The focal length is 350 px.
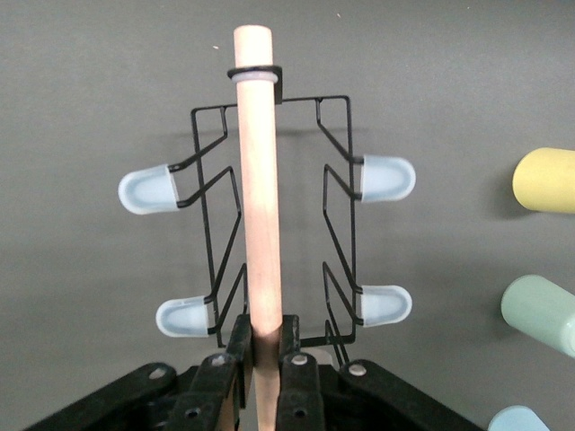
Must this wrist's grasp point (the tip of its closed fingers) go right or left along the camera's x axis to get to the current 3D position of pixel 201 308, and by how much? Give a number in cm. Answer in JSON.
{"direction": "left", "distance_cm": 3.2}

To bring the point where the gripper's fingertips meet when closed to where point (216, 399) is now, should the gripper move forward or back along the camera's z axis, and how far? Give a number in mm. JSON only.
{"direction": "back", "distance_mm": 72}

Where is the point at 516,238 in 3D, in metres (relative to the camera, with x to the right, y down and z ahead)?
(0.279, 0.024, 0.426)

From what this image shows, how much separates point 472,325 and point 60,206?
1.658ft

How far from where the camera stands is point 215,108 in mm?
367

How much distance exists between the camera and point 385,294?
172 millimetres

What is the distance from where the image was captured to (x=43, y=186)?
0.363 meters

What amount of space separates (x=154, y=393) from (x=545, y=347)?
0.533 m

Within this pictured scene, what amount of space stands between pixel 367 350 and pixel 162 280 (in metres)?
0.262

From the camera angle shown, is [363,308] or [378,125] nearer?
[363,308]

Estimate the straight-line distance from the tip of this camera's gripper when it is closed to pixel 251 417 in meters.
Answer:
0.333

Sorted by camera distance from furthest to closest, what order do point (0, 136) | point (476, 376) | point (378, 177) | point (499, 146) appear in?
point (476, 376) → point (499, 146) → point (0, 136) → point (378, 177)

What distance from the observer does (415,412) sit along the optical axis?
0.298ft

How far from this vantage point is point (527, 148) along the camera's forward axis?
1.338ft

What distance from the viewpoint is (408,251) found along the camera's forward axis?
416mm

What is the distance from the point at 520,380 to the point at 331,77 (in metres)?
0.463

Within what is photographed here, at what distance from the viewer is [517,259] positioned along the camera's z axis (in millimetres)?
431

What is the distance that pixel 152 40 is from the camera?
34.9cm

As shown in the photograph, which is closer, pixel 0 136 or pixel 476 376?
pixel 0 136

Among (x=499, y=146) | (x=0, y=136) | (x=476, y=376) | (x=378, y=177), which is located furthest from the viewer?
(x=476, y=376)

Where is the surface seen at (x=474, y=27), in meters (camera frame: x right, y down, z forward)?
(0.202, -0.210, 0.378)

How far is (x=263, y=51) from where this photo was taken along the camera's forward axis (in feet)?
0.411

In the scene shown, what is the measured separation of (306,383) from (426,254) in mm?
354

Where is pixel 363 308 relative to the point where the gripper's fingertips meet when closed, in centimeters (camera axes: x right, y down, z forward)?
(4.7, -1.7, 1.1)

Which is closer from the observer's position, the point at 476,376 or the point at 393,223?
the point at 393,223

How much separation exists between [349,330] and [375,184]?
0.306m

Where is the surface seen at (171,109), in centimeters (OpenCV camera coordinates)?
(-12.5, -11.5, 36.3)
